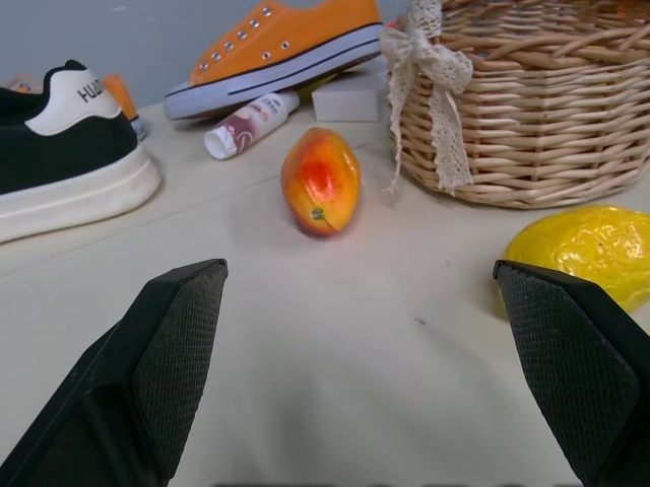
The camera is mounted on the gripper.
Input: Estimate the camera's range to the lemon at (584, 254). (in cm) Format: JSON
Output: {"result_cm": 15.8}
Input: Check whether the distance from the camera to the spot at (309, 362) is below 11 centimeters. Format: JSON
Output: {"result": false}
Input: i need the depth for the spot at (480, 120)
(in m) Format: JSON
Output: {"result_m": 0.231}
